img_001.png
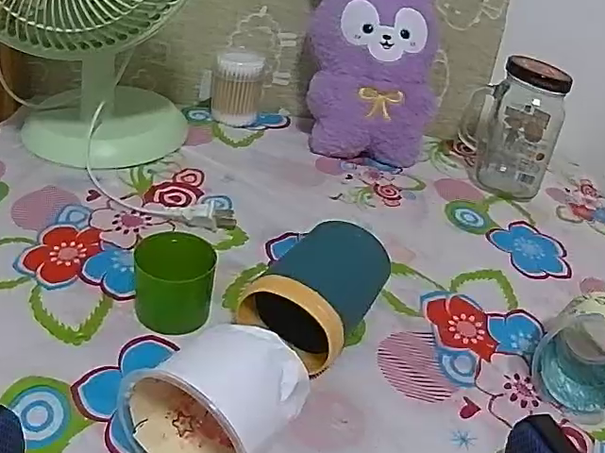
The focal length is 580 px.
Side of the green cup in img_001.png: left.
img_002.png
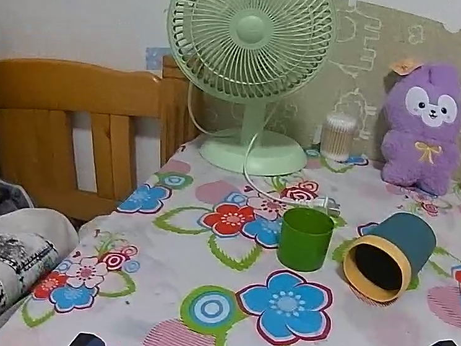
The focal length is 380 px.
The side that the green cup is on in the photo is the right.
